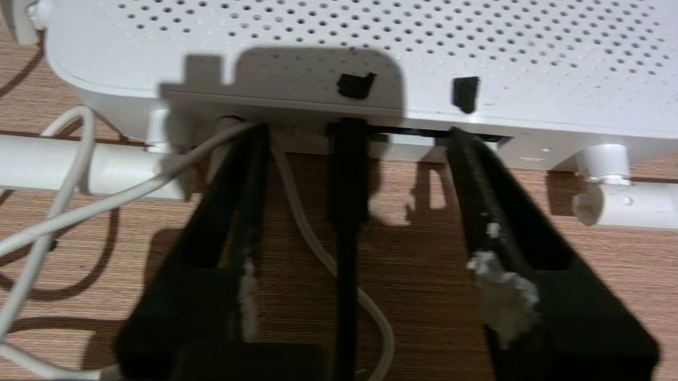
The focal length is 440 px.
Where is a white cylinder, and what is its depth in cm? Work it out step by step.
Pixel: (642, 206)
Edge pixels: (661, 228), (663, 183)
Span in the image = √((663 - 661)² + (228 - 183)²) = 45 px
Actual span ≈ 1.3 cm
Depth = focal length × actual span / span in the image = 440 × 1.3 / 45 = 12.7 cm
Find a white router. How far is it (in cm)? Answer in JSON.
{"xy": [215, 15], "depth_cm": 12.2}
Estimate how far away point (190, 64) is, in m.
0.117
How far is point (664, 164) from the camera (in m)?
0.161
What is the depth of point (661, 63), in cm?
12.9
